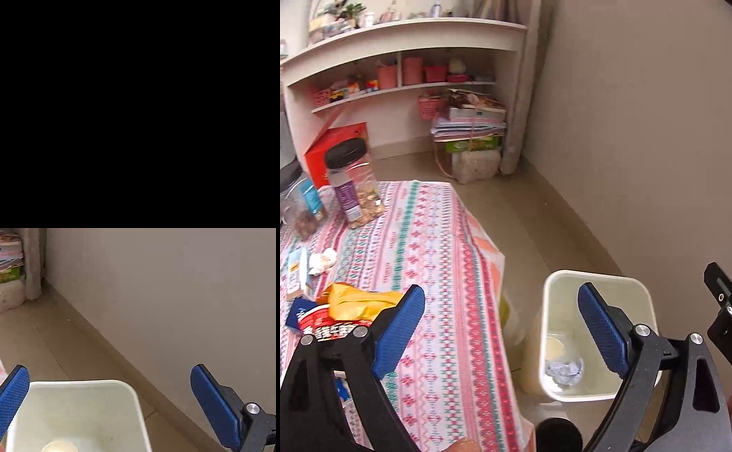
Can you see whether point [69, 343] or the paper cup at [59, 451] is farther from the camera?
point [69, 343]
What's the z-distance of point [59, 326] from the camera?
0.853 metres
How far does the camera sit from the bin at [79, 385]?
0.357 metres
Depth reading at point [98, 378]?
0.687 metres
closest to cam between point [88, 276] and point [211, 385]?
point [211, 385]
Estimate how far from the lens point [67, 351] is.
0.757 metres
